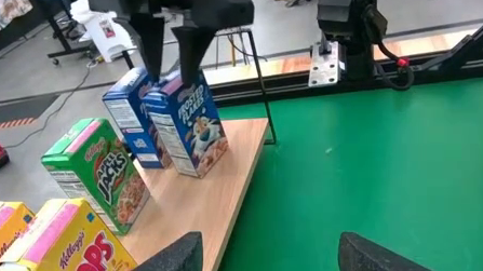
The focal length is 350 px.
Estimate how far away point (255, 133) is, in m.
0.51
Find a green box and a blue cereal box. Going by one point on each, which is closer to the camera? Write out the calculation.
Green box: pixel (86, 161), depth ~ 36.3 cm
Blue cereal box: pixel (122, 99), depth ~ 42.7 cm
Compare the depths: 36.3 < 42.7
Closer: green box
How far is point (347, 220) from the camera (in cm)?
40.8
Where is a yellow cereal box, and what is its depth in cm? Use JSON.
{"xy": [67, 258], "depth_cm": 26.4}
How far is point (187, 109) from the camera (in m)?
0.42
